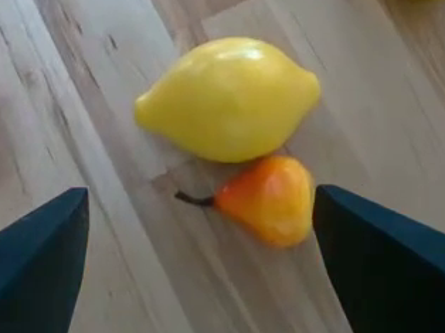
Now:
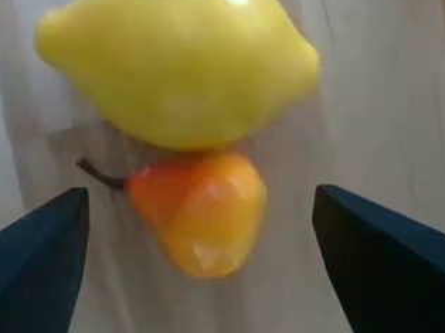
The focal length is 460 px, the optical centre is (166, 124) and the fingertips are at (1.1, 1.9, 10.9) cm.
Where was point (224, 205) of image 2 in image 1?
[285, 188]
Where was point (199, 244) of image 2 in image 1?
[277, 220]
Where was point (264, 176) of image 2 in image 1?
[304, 163]
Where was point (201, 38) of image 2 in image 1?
[241, 87]
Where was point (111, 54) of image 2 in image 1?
[188, 110]
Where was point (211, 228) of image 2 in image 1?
[282, 207]
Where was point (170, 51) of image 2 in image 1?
[224, 98]
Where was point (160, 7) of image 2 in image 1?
[209, 76]
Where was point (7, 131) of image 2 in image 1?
[123, 186]
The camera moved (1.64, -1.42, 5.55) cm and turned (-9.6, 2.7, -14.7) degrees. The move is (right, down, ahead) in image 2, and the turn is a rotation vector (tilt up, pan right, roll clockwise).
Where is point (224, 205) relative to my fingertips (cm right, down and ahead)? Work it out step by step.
Same point in image 1: (285, 188)
Lens distortion: small
With the camera's turn undone = (285, 188) rotated by (9.6, -2.7, 14.7) degrees = (251, 136)
Shift in y = 136 - 205 = -69 px
Pixels from centre = 136 - 124 = 12 px
Depth = (focal length * move down - pixels from centre * move ahead) / shift = (460 * (-1.42) - 12 * 5.55) / (-69) = (-653.2 - 66.6) / (-69) = -719.8 / (-69) = 10.4 cm
Right of the camera = (x - centre x) * depth / focal length = (224 - 166) * 10.4 / 460 = 1.3 cm
Down from the camera = (y - centre y) * depth / focal length = (205 - 124) * 10.4 / 460 = 1.8 cm
From the fingertips = (right, down, depth) - fingertips = (1.3, 1.8, 10.4) - (1.1, 1.9, 10.9) = (0.2, -0.1, -0.5) cm
Would closing now pinch that exact spot? yes
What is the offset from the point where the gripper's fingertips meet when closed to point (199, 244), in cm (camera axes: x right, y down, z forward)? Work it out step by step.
Same point in image 1: (277, 220)
Lens distortion: small
With the camera's turn undone = (277, 220) rotated by (9.6, -2.7, 14.7) degrees = (235, 163)
Shift in y = 163 - 244 = -81 px
Pixels from centre = 163 - 124 = 39 px
Depth = (focal length * move down - pixels from centre * move ahead) / shift = (460 * (-1.42) - 39 * 5.55) / (-81) = (-653.2 - 216.45) / (-81) = -869.65 / (-81) = 10.7 cm
Right of the camera = (x - centre x) * depth / focal length = (199 - 166) * 10.7 / 460 = 0.8 cm
Down from the camera = (y - centre y) * depth / focal length = (244 - 124) * 10.7 / 460 = 2.8 cm
From the fingertips = (right, down, depth) - fingertips = (0.8, 2.8, 10.7) - (1.1, 1.9, 10.9) = (-0.3, 0.9, -0.2) cm
Would closing now pinch that exact spot? yes
